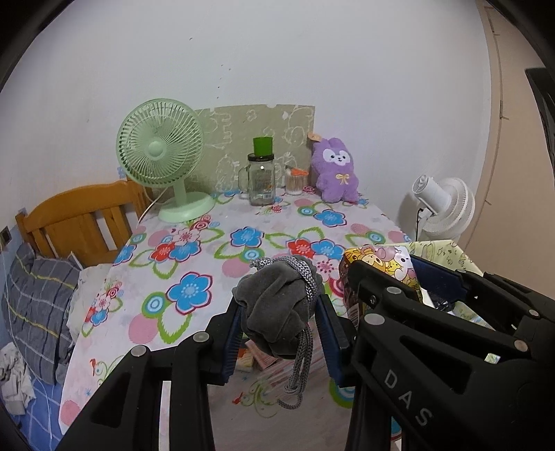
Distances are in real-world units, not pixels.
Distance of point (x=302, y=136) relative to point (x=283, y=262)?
63.1 cm

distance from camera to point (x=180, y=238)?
46.1 cm

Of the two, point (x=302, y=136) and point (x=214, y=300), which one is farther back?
point (x=302, y=136)

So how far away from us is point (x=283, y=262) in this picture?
11.1 cm

